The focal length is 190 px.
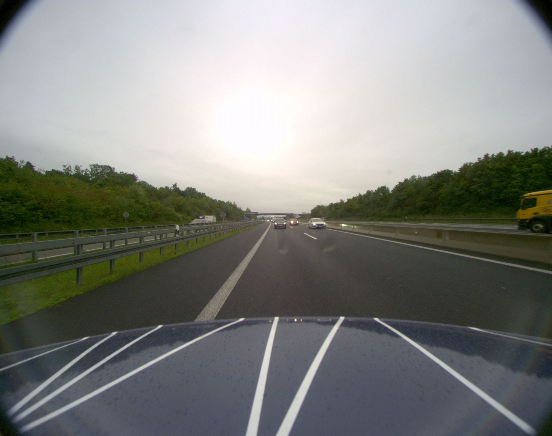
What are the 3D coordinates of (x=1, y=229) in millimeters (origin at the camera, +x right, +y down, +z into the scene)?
(-22157, 725, 15572)

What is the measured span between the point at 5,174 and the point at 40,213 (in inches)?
148

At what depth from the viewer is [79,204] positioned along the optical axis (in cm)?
2225

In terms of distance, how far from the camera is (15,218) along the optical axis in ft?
54.6

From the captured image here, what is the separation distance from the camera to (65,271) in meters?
4.47

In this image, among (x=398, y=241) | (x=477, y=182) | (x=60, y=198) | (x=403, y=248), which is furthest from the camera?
(x=477, y=182)

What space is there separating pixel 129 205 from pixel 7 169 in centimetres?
1294

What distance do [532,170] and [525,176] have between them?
251 cm

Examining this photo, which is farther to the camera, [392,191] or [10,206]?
[392,191]

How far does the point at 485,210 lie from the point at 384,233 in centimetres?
3913

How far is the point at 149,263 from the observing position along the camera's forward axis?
798 centimetres

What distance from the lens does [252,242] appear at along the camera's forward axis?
13.4 metres

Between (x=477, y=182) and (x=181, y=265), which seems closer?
(x=181, y=265)

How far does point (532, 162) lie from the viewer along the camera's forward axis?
3390cm

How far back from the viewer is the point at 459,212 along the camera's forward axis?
4093cm

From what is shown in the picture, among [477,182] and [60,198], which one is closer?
[60,198]

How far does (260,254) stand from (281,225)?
20686 millimetres

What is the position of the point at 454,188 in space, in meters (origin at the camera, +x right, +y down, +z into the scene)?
(38.62, -6.91, 42.14)

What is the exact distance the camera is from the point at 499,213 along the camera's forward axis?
3441 centimetres

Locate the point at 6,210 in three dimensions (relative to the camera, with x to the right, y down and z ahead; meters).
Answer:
(-21.30, -0.75, 15.27)

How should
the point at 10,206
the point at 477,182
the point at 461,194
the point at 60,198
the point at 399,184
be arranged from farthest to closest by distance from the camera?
the point at 399,184 > the point at 461,194 > the point at 477,182 > the point at 60,198 > the point at 10,206

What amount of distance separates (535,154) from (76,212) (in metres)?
67.0

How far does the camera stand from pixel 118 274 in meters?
6.10
